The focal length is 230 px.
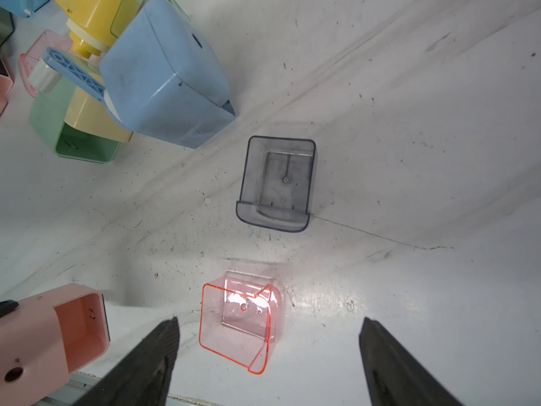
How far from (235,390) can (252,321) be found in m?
0.06

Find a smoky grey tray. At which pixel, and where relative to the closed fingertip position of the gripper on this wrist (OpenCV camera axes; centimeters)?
[276,182], offset (0.4, -6.6, 9.7)

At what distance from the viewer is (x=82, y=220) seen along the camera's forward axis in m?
0.27

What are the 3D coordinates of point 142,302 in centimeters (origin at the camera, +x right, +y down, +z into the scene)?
(-13.7, 9.9, 24.2)

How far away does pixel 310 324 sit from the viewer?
0.19 metres

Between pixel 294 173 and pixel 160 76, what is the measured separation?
110mm

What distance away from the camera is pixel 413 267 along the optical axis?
0.531 feet

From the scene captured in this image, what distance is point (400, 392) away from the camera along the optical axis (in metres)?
0.07

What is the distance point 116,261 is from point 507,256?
341mm

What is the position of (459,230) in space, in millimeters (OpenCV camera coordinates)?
(127, 17, 153)

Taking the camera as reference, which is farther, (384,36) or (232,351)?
(232,351)

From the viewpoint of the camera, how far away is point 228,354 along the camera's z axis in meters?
0.21

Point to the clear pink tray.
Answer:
(238, 326)

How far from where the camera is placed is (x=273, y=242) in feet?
0.64

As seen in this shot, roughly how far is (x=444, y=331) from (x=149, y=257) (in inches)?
10.26

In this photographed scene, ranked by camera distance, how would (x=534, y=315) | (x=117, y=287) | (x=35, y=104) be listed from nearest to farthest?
(x=534, y=315)
(x=35, y=104)
(x=117, y=287)

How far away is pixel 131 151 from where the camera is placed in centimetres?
24.4

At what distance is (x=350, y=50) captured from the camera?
0.567 ft

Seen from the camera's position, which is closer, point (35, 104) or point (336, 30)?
point (336, 30)
